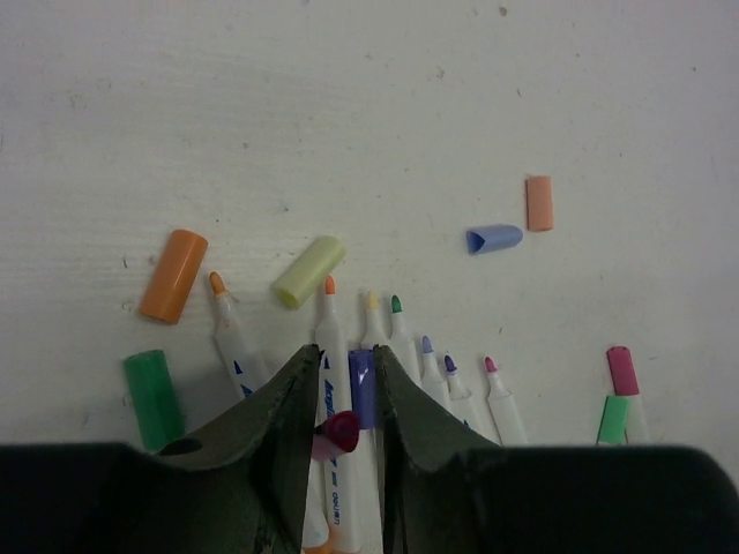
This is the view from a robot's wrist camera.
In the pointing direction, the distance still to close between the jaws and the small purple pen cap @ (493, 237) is 8 centimeters.
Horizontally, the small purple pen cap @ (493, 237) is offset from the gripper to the right.
